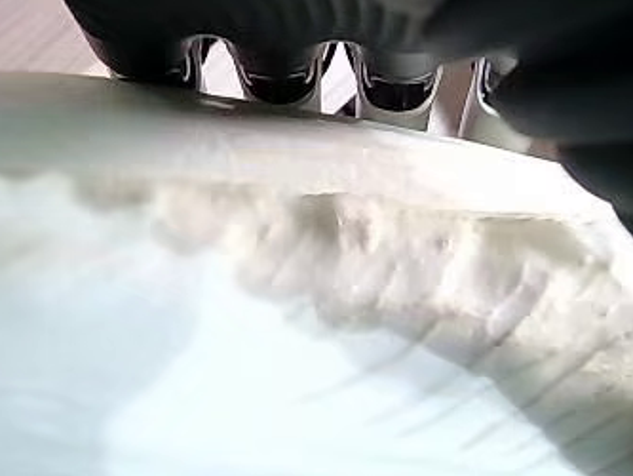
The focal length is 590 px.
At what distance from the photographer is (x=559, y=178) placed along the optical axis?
0.388 feet

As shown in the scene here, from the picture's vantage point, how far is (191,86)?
0.126 metres

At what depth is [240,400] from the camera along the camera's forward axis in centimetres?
9.8

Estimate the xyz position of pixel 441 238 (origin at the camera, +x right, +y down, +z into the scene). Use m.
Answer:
(0.022, 0.000, 0.104)

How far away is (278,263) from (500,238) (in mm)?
39

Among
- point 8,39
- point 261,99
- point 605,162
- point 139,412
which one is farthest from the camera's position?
point 8,39

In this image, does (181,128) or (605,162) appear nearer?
(605,162)

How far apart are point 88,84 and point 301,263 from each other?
0.181ft

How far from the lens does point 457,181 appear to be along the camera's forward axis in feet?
0.374

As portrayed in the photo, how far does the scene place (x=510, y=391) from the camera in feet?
0.332

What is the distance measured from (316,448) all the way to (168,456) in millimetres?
24

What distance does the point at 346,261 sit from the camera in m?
0.103

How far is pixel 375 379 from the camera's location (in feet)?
0.329

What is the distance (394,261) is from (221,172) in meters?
0.035

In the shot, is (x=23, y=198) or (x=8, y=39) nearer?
(x=23, y=198)

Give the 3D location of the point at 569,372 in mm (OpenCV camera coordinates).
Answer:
(45, 24, 101)

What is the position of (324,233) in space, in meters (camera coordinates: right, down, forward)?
(0.001, -0.001, 0.105)

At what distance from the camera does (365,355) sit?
102 millimetres

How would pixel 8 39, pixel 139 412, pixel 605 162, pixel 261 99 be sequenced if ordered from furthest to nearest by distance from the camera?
pixel 8 39
pixel 261 99
pixel 139 412
pixel 605 162

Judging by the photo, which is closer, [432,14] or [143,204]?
[432,14]

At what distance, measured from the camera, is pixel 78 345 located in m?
0.100

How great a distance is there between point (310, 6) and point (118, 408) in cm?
6.6

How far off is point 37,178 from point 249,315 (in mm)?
44
